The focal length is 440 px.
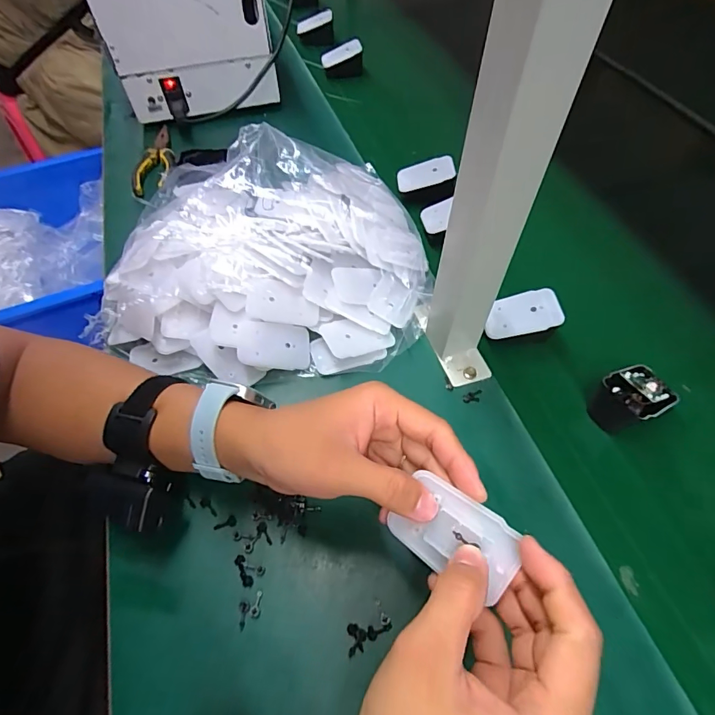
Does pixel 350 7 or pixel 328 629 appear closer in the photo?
pixel 328 629

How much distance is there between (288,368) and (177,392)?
114mm

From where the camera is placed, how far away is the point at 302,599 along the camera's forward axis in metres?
0.305

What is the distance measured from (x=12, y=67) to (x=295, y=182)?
131.8 centimetres

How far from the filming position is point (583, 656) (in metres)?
0.177

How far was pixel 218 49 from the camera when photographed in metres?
0.596

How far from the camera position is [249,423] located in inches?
10.83

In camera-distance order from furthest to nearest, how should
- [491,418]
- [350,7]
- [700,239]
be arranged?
1. [350,7]
2. [700,239]
3. [491,418]

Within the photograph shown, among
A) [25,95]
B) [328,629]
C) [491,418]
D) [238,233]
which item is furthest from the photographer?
[25,95]

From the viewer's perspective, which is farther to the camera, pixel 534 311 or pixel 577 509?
pixel 534 311

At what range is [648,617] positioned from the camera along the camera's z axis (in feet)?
0.997

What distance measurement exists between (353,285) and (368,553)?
0.245 m

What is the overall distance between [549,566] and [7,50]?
5.563 feet

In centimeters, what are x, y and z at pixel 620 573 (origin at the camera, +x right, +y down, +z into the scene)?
(19.1, 15.7, 32.1)

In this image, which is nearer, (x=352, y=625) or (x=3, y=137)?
(x=352, y=625)

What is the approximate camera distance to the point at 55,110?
1272 millimetres

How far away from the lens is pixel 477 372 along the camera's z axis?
0.402 meters

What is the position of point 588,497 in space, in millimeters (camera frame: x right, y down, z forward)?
(183, 111, 350)

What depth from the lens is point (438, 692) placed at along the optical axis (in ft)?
0.578

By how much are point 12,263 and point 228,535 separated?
0.655m

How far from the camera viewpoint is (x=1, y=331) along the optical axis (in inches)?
13.56

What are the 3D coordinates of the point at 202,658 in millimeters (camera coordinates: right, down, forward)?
(-103, 201, 288)

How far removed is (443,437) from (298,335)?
209 mm
